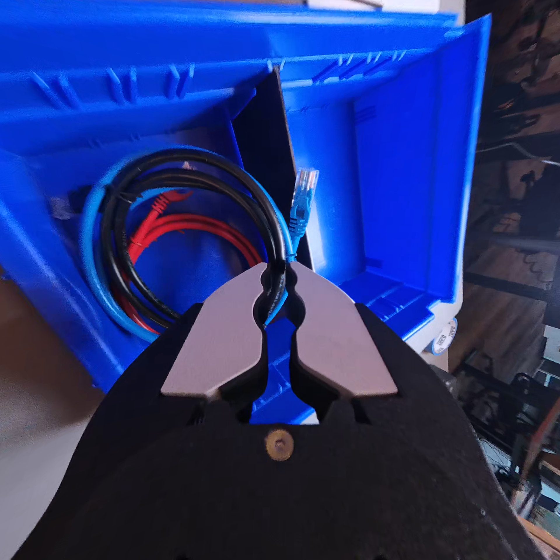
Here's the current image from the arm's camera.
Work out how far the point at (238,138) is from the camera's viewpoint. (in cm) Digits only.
18.2

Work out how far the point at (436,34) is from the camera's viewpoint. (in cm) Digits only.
13.9

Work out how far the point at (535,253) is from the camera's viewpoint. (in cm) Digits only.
147.1

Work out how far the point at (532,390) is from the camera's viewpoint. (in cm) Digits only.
247.4

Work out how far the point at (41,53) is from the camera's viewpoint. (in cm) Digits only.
7.1

